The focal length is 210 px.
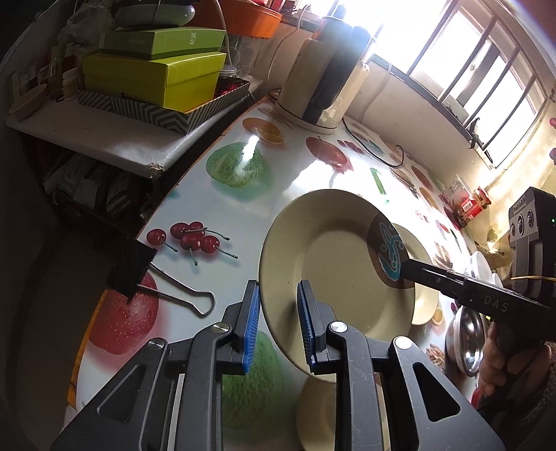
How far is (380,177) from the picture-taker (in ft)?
1.27

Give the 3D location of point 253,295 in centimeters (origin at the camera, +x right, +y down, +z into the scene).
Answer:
(-1.2, 3.2, 10.5)

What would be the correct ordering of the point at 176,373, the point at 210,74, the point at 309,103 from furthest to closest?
the point at 309,103, the point at 210,74, the point at 176,373

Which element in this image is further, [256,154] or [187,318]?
[256,154]

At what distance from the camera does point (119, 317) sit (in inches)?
5.01

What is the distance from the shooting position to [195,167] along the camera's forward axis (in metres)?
0.23

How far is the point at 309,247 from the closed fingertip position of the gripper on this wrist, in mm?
39

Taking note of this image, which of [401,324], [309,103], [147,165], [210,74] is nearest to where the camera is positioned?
[401,324]

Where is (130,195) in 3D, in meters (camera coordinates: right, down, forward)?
(-0.340, -0.087, 0.407)

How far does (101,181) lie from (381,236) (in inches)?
23.27

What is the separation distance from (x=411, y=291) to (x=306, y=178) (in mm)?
201

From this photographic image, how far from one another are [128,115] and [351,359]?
40.4 cm

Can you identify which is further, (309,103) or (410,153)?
(410,153)

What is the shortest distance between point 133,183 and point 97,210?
139mm

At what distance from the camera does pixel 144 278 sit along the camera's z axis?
6.02 inches

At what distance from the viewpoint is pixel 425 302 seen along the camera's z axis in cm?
22.9

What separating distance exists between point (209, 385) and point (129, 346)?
0.404 feet

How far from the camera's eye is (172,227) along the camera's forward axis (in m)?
0.19

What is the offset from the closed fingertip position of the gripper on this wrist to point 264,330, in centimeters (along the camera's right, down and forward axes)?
(-1.0, 4.7, 3.7)

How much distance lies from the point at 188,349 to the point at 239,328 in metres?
0.02

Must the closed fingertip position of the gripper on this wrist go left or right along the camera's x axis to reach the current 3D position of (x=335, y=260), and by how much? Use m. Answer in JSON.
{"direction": "right", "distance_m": 0.045}

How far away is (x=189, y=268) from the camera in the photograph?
17.3 centimetres

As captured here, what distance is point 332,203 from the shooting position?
0.16 meters

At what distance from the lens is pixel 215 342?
71mm

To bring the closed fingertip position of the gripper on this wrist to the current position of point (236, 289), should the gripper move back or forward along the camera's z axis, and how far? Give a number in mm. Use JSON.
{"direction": "forward", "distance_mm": 47}

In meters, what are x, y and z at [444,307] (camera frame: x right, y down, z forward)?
(0.280, 0.124, 0.257)

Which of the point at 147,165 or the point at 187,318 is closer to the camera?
the point at 187,318
